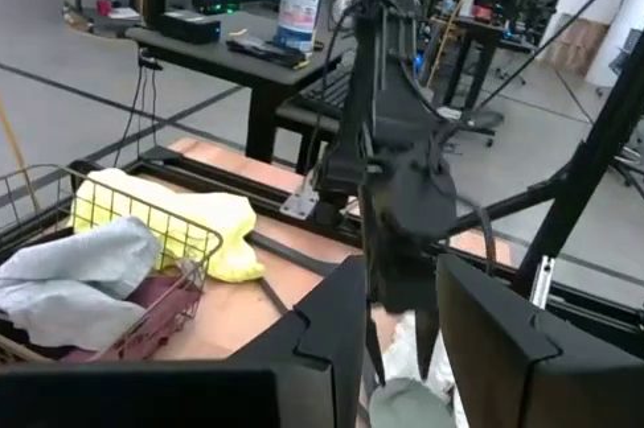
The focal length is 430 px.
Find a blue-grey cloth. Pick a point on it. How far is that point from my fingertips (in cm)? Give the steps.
Where the fingertips would meet: pixel (397, 269), depth ≈ 11.0 cm
Blue-grey cloth: pixel (58, 288), depth ≈ 42.2 cm
Forward = object depth − fingertip depth = 42.2 − 11.0 = 31.2 cm
Right of the fingertips ≈ -30.8 cm
Down from the fingertips ≈ 7.5 cm
Total distance = √(forward² + right² + down²) = √(31.2² + (-30.8)² + 7.5²) = 44.5 cm
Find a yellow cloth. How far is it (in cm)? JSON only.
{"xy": [220, 212], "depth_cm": 68.0}
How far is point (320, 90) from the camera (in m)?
1.133
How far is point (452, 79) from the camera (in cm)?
381.7
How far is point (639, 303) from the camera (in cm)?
244.7
